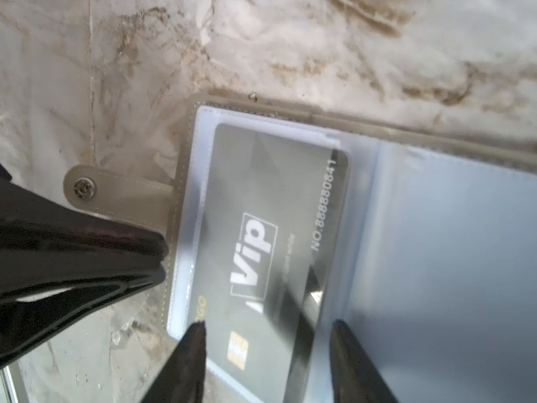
- Can you confirm the taupe strap lies to the right of the end effector?
- no
- What translation of the gripper, in its own frame, lands the fingertips on the black VIP card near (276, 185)? Use a full sentence.
- 0.2 cm right, 3.1 cm up and 3.3 cm forward to get there.
- Along the gripper's own up/down axis, how far is the taupe strap from the gripper's pointing line? Tell me briefly.
- Just 1.1 cm up.
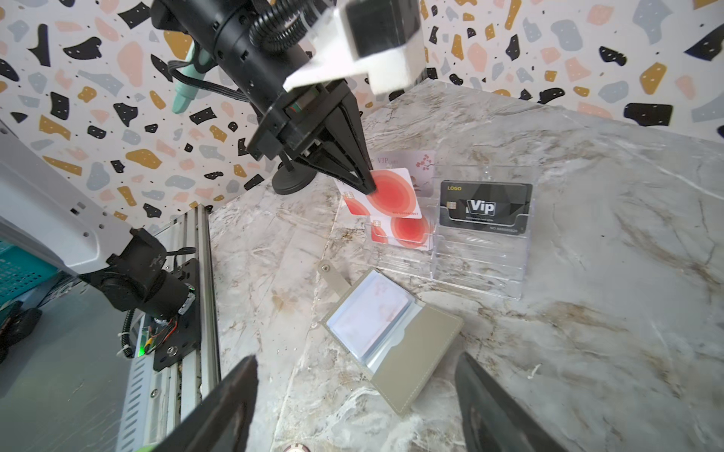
- Can you confirm the pink card near (393, 201) lies to the right of the end effector?
- yes
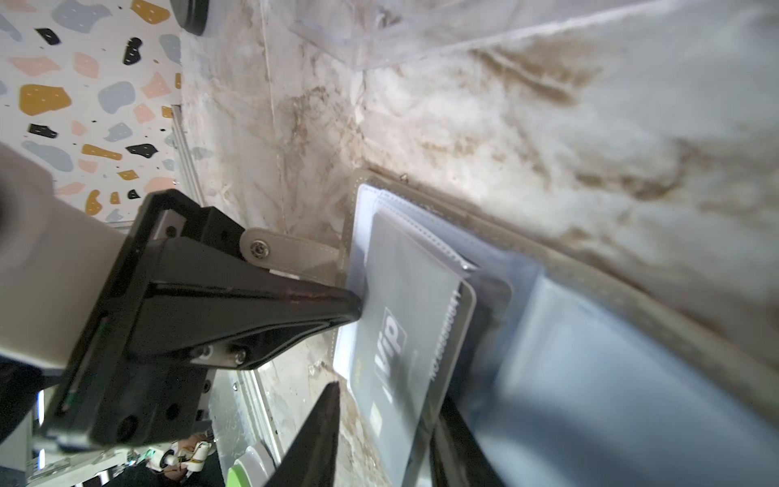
- Can you confirm the taupe strap lies to the right of the end effector?
- no
